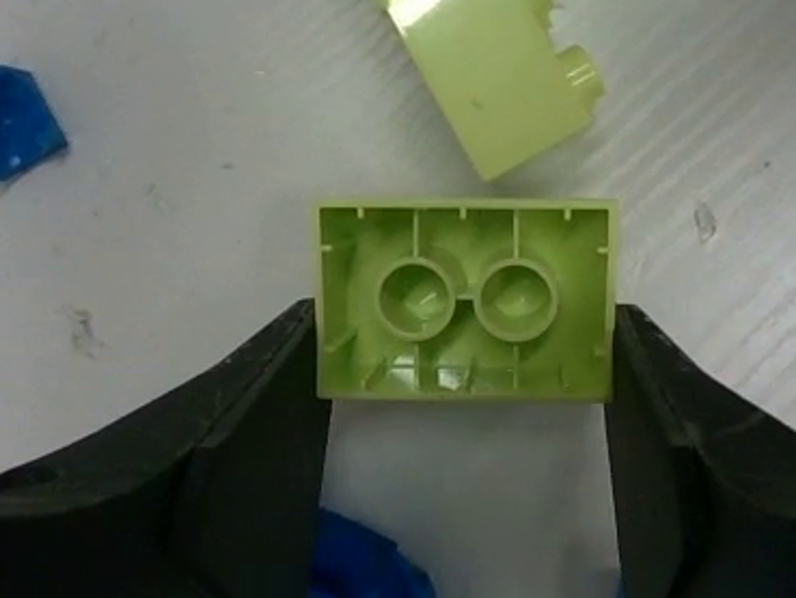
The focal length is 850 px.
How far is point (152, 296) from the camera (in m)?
0.16
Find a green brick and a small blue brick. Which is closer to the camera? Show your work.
Green brick: pixel (454, 299), depth: about 13.4 cm
Small blue brick: pixel (3, 130), depth: about 15.4 cm
Comparison: 13.4 < 15.4
Closer: green brick
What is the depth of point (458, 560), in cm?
16.2
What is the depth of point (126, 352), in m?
0.16
